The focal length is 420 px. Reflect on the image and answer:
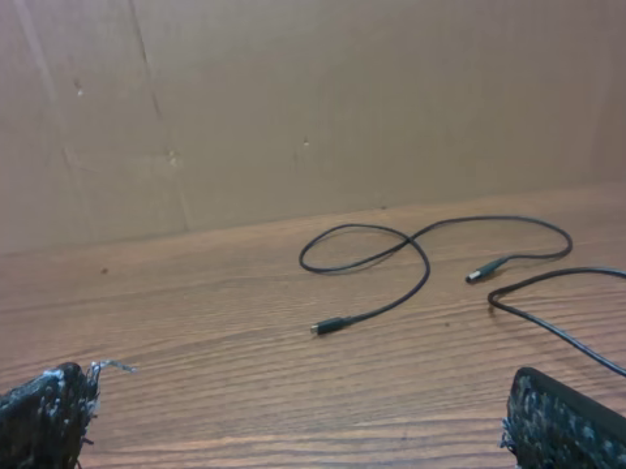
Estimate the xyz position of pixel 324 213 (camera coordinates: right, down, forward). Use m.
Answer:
(0.016, -0.032, 0.639)

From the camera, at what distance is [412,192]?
2.066ft

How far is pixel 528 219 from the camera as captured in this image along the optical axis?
0.547 meters

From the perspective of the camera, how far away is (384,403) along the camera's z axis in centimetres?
31.5

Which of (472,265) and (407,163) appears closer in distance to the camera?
(472,265)

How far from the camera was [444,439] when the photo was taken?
283 mm

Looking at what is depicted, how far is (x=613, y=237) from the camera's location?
1.585ft

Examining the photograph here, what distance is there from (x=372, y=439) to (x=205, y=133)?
451 millimetres

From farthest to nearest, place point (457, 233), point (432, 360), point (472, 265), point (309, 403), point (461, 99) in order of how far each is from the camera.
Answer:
1. point (461, 99)
2. point (457, 233)
3. point (472, 265)
4. point (432, 360)
5. point (309, 403)

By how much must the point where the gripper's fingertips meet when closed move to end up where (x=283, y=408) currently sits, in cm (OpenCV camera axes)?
(-2.1, 9.8, 22.7)

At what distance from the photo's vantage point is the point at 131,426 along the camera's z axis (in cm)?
32.2

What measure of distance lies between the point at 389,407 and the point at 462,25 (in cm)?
47.2

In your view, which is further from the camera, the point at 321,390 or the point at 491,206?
the point at 491,206

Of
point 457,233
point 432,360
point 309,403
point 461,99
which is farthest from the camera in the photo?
point 461,99

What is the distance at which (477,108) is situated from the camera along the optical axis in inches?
22.88

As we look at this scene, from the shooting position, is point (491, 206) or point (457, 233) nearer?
point (457, 233)

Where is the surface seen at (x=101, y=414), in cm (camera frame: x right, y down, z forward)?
(-17.1, 14.6, 33.7)

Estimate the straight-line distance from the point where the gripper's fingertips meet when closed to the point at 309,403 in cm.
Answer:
24.9

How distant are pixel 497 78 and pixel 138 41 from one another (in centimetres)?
47.2

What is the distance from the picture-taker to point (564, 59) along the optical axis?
1.827 ft

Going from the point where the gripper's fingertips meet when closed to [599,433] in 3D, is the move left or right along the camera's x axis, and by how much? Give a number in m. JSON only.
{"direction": "right", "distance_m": 0.048}

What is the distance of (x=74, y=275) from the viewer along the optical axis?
1.840ft

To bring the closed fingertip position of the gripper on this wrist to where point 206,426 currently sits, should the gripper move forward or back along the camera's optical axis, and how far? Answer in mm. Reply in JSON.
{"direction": "forward", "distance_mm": 221}

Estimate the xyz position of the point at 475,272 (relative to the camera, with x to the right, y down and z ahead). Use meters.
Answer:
(0.167, 0.040, 0.439)

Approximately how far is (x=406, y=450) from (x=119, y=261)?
0.464 metres

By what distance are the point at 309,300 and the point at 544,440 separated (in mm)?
368

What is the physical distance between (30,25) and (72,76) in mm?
72
